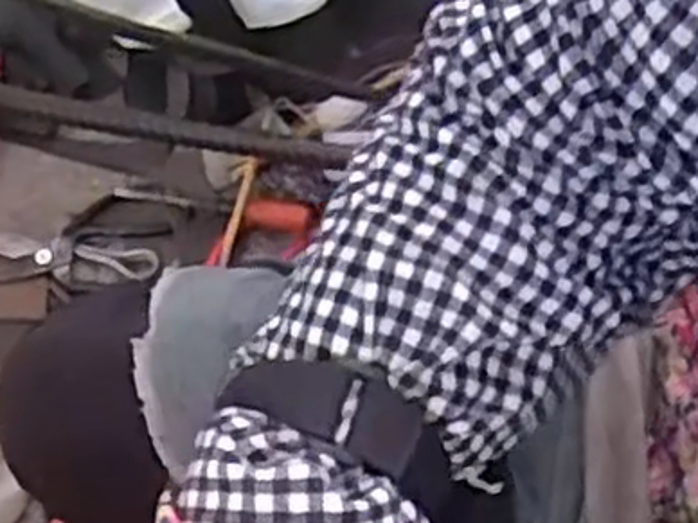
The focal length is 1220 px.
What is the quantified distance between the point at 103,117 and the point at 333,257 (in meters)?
0.525

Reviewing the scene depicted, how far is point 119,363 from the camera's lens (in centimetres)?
49.6

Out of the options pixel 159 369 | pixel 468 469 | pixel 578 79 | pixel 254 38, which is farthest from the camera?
pixel 254 38

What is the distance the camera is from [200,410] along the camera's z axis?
49.1cm

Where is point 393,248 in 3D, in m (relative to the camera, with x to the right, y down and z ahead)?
(0.011, -0.003, 0.318)

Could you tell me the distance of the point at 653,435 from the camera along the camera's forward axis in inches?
16.77

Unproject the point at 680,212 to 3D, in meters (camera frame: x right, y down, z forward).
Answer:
(0.085, -0.012, 0.321)

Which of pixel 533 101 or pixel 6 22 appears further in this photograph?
pixel 6 22

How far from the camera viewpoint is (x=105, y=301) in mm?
513

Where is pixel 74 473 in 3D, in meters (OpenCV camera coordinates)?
(-0.113, 0.087, 0.494)

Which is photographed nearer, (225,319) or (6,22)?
(225,319)

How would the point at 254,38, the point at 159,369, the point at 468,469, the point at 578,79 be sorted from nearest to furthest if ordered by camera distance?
the point at 578,79, the point at 468,469, the point at 159,369, the point at 254,38

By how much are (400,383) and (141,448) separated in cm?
21.5

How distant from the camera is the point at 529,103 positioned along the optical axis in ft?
1.040

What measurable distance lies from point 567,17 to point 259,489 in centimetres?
13.8

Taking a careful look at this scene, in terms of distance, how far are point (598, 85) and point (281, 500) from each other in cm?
12.8

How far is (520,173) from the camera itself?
0.323 m

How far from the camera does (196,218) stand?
0.856 metres

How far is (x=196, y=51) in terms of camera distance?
0.756 metres

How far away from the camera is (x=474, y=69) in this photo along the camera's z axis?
323 mm

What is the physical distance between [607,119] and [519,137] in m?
0.023

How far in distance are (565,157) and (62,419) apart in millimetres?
259

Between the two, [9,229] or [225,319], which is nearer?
[225,319]
